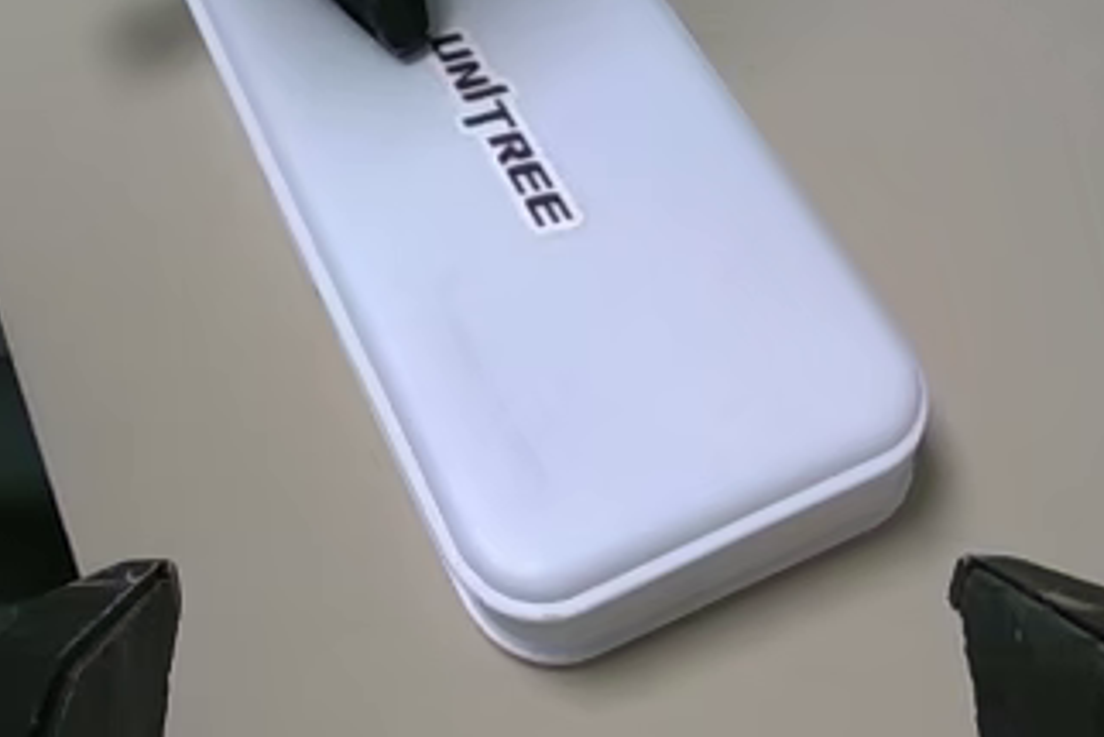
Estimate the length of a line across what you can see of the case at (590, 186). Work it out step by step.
Physical size: about 8.8 cm
Edges: (328, 311), (740, 116)
Size in the image = sqrt((740 - 328)^2 + (311 - 116)^2) = 456 px
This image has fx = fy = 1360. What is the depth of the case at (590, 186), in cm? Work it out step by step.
Distance = focal length * physical size / size in the image = 1360 * 8.8 / 456 = 26.2 cm
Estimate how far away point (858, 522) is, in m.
0.237
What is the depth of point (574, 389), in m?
0.237
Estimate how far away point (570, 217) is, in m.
0.251
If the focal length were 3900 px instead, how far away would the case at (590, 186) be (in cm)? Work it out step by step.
Distance = focal length * physical size / size in the image = 3900 * 8.8 / 456 = 75.3 cm
